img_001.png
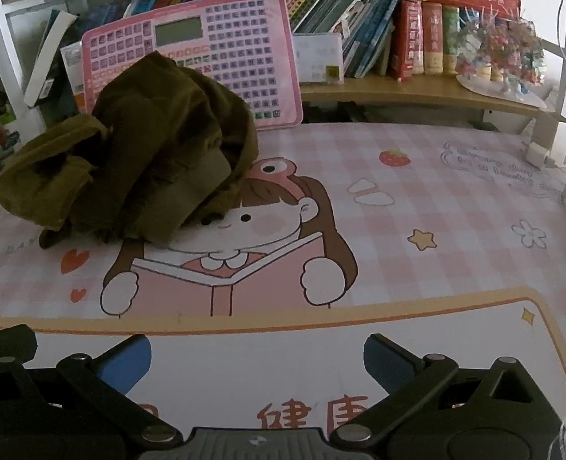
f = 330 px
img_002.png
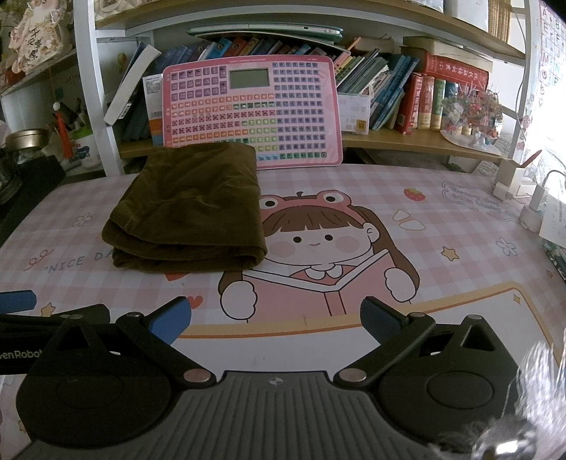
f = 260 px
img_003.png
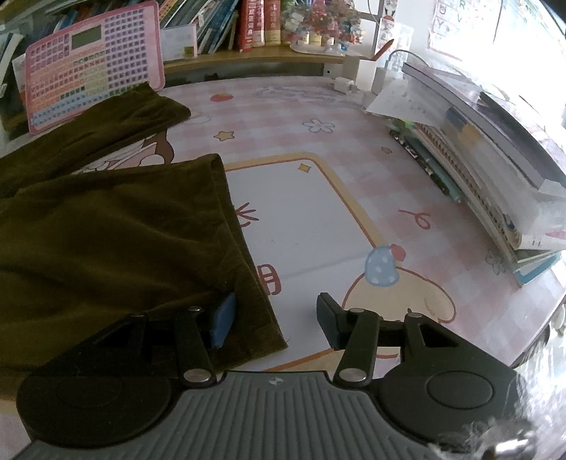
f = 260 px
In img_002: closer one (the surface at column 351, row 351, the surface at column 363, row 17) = surface at column 351, row 351
